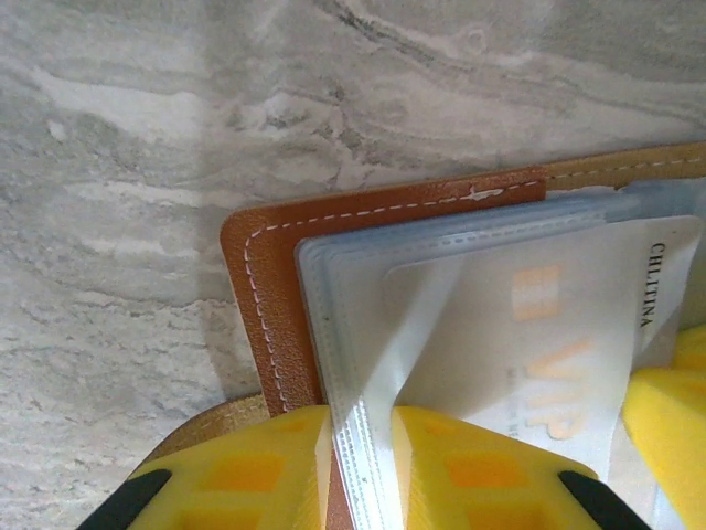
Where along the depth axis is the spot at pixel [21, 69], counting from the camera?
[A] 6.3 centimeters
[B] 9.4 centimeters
A
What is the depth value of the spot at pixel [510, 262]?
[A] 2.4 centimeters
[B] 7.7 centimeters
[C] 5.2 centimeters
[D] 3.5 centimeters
B
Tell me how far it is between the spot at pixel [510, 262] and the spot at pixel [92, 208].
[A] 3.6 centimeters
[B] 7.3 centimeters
B
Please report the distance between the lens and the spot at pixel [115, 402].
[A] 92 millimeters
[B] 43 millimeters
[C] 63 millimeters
A
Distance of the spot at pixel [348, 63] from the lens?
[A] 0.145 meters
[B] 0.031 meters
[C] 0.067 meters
C
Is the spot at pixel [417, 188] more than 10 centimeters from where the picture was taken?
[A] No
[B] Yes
A
